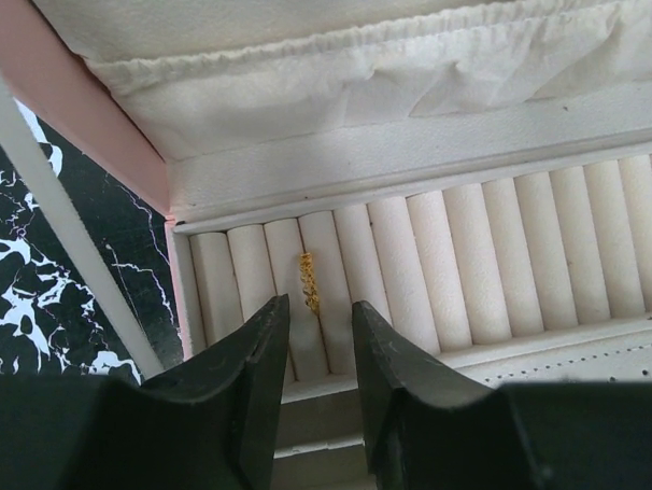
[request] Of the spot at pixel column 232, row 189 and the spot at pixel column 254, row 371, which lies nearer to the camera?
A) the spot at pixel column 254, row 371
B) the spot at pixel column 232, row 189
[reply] A) the spot at pixel column 254, row 371
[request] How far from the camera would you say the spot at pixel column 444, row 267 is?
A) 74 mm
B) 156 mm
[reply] B) 156 mm
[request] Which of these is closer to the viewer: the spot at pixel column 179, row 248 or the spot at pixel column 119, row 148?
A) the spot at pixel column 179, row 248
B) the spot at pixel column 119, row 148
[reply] B) the spot at pixel column 119, row 148
